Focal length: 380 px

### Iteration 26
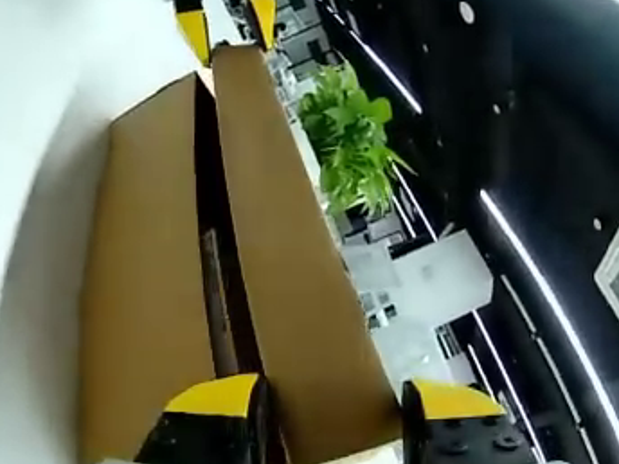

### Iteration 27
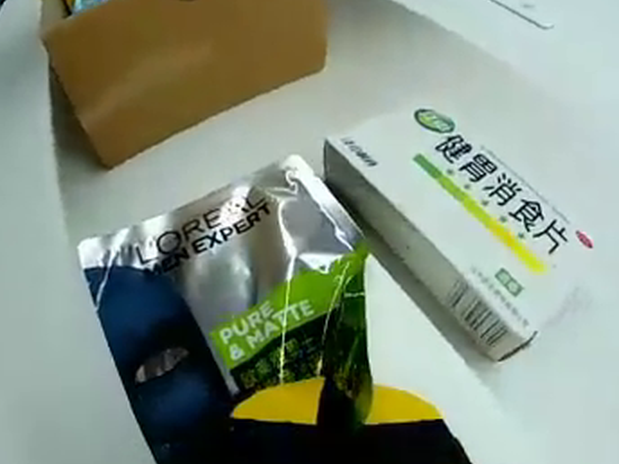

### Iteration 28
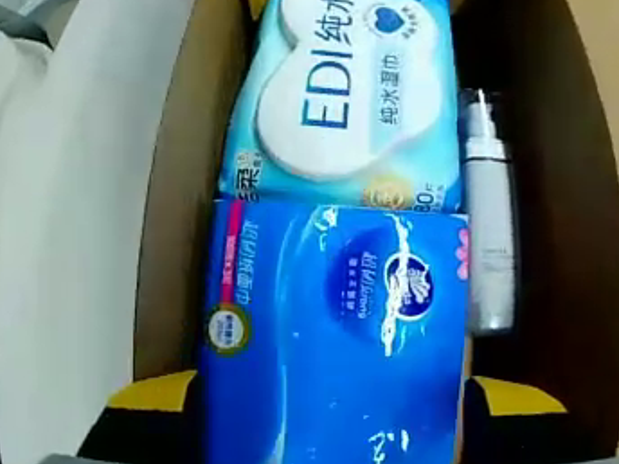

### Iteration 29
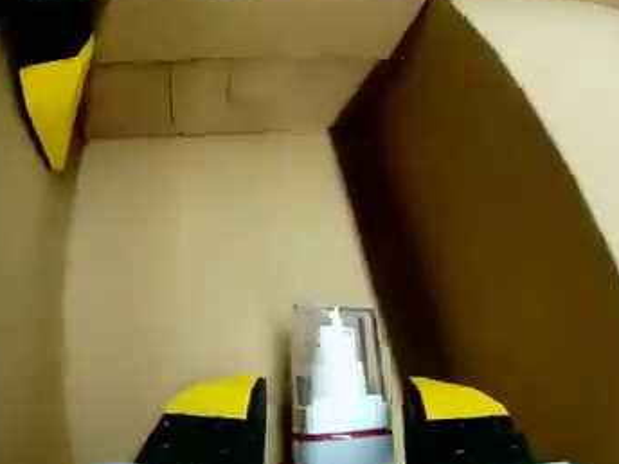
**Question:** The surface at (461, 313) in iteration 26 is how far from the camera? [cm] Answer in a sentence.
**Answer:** Relative to the camera, the surface at (461, 313) in iteration 26 sits at a depth of 495 centimeters.

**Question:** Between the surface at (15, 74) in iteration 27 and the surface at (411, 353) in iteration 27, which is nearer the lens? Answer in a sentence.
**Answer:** In the depth comparison of the surface at (411, 353) in iteration 27 and the surface at (15, 74) in iteration 27, the closer one is the surface at (411, 353) in iteration 27.

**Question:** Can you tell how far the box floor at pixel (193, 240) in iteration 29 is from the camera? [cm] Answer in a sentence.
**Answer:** Looking through the camera, the box floor at pixel (193, 240) in iteration 29 is about 15 centimeters away.

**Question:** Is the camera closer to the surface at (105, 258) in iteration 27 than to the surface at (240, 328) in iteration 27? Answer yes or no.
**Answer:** no

